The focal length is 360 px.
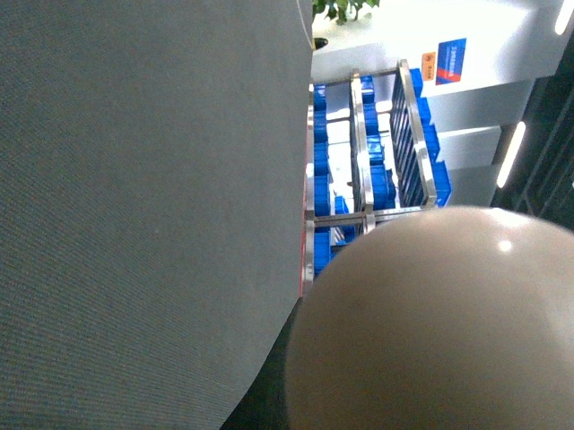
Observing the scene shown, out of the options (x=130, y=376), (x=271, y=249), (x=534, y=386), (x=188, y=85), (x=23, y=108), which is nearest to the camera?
(x=534, y=386)

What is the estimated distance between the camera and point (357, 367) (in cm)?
7.1

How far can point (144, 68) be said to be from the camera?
0.956 feet

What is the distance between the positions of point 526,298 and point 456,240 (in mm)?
17

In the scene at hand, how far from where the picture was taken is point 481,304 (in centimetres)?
6.7

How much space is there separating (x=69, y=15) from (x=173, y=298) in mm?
216

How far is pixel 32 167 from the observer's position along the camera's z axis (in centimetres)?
18.7

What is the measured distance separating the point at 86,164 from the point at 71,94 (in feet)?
0.138

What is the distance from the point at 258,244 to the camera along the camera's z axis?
570 mm

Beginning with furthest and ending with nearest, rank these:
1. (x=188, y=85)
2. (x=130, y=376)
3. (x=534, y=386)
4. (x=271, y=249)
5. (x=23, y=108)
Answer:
1. (x=271, y=249)
2. (x=188, y=85)
3. (x=130, y=376)
4. (x=23, y=108)
5. (x=534, y=386)

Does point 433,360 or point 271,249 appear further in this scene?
point 271,249

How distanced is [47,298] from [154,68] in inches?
8.27

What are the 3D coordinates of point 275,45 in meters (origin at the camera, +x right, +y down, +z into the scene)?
(-0.044, -0.387, 0.776)

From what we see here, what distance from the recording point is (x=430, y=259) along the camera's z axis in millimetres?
75

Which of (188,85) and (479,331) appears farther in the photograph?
(188,85)

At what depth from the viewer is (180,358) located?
0.314m

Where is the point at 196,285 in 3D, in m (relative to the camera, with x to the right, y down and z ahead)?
(-0.098, 0.062, 0.354)

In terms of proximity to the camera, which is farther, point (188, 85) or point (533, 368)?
point (188, 85)

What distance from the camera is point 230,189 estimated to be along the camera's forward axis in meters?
0.464

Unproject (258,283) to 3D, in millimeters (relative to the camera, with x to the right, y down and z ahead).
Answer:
(-58, 94, 556)

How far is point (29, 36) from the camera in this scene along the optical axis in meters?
0.191

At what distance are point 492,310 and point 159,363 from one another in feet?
0.908

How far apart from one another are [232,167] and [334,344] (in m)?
0.424
